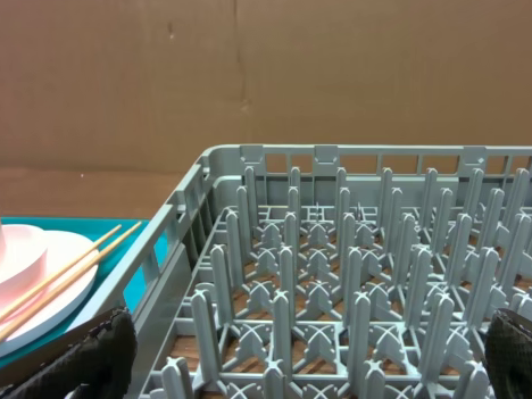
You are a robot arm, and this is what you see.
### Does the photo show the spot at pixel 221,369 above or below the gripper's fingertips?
below

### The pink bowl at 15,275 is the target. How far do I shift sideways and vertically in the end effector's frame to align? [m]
0.247 meters left and 0.118 meters down

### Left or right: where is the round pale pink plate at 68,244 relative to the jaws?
left

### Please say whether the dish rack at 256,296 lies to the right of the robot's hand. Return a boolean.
false

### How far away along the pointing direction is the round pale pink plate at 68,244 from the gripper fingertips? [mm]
263 millimeters

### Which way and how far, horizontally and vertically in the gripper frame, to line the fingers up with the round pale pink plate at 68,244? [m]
0.262 meters left and 0.145 meters down

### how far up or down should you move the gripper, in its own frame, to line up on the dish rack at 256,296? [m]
0.149 meters down

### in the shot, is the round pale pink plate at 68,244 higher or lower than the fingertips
higher

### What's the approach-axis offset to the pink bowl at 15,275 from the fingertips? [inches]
6.9 inches

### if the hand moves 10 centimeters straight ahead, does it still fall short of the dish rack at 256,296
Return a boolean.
true

